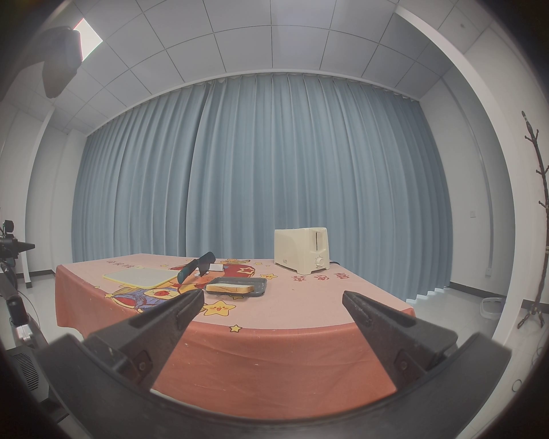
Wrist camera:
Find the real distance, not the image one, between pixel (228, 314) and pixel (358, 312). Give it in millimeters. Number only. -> 250
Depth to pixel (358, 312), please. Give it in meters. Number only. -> 0.076
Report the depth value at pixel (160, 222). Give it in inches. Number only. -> 50.9
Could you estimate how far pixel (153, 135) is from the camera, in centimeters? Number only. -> 135.8
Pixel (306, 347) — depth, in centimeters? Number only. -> 18.0
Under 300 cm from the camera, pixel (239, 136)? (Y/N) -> Y
